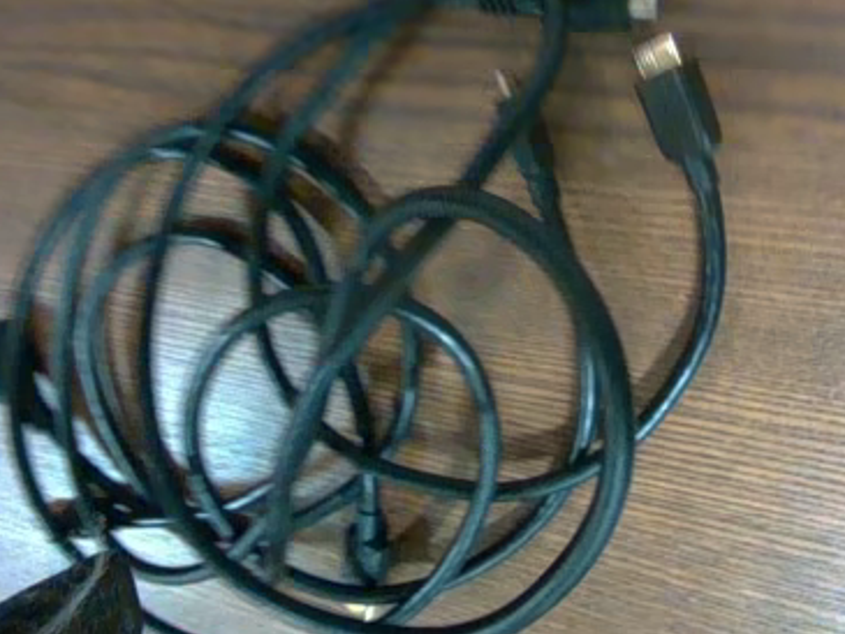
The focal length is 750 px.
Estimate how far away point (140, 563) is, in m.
0.27
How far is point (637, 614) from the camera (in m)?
0.21
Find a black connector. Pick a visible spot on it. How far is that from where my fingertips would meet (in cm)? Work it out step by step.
Where the fingertips would meet: at (508, 611), depth ≈ 9.5 cm
Black connector: at (672, 84), depth ≈ 17.2 cm
Forward = object depth - fingertip depth = 17.2 - 9.5 = 7.7 cm
Right of the fingertips ≈ 3.7 cm
Down from the fingertips ≈ -9.2 cm
Distance = √(forward² + right² + down²) = √(7.7² + 3.7² + (-9.2)²) = 12.6 cm
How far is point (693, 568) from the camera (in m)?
0.20
